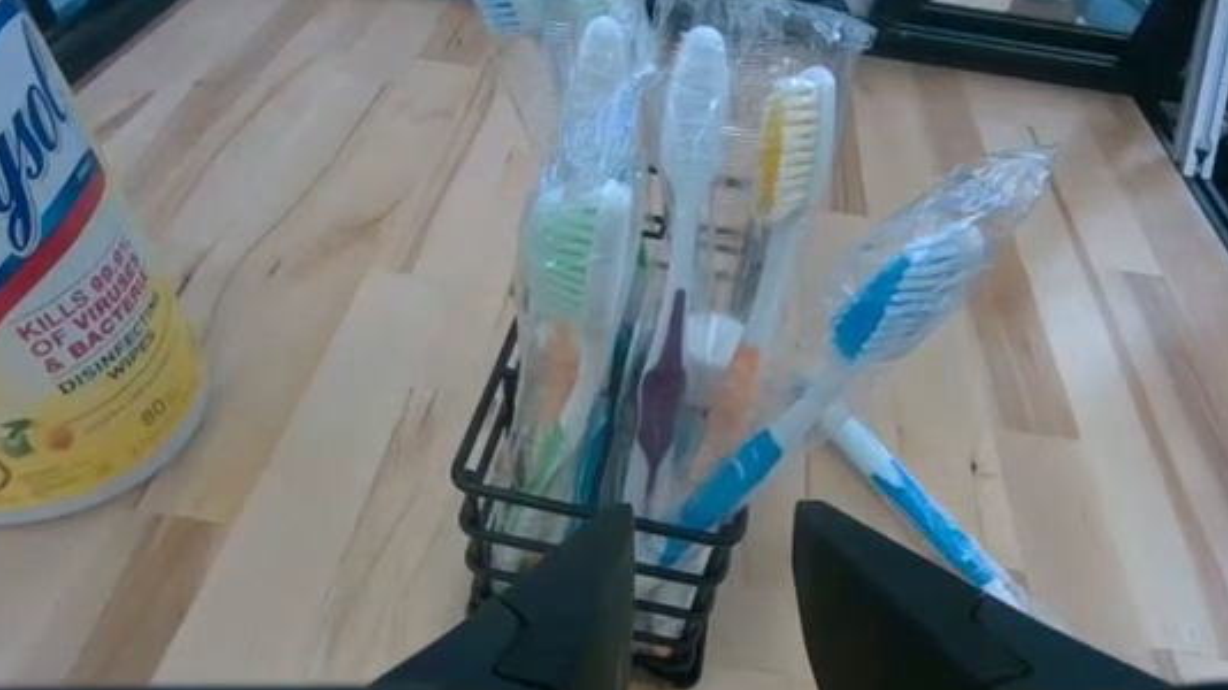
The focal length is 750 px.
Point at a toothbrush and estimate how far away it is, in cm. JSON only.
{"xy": [697, 102], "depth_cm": 14.9}
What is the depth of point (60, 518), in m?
0.274
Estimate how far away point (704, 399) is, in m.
0.181
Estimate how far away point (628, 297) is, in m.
0.165
